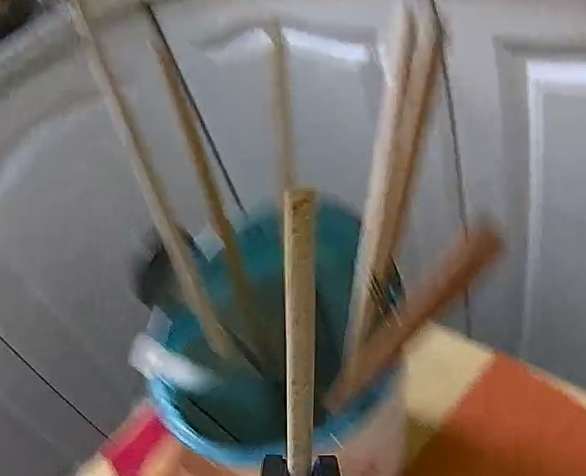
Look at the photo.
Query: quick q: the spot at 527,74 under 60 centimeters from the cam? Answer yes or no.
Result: Yes.
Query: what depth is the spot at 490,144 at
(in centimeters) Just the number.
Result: 48.9
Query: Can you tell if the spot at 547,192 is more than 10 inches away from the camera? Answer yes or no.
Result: Yes.
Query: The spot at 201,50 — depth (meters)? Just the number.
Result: 0.687
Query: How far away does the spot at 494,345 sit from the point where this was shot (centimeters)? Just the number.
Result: 69.6
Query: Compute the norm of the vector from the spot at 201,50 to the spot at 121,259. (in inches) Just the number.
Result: 13.7
